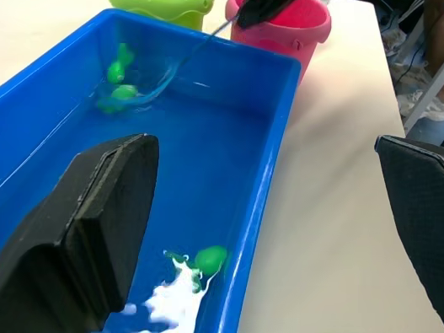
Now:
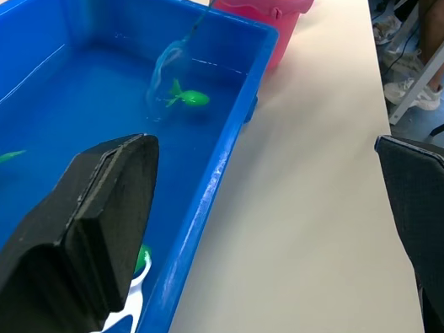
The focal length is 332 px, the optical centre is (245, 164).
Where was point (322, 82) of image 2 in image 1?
[340, 105]
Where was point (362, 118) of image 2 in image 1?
hidden
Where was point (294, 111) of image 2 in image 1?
[316, 136]
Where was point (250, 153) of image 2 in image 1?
[279, 181]
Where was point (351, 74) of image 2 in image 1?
[368, 96]
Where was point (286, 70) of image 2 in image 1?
[306, 95]
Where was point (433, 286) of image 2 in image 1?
on the gripper
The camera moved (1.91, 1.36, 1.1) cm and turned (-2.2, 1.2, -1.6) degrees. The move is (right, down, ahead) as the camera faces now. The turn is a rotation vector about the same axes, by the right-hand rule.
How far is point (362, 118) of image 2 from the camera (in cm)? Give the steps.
In image 1: hidden, so can't triangulate
Depth by eye ~ 36.3 cm
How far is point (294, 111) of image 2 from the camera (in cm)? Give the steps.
In image 1: (316, 136)
Lens distortion: small
Corrected for the turn = (316, 136) rotated by (2.2, -1.2, 1.6) degrees = (310, 125)
Parallax in x = 310 - 294 = 16 px
Pixels from centre = 310 - 245 = 65 px
Depth = (focal length * move right - pixels from centre * move ahead) / parallax = (332 * 1.91 - 65 * 1.1) / 16 = (634.12 - 71.5) / 16 = 562.62 / 16 = 35.2 cm
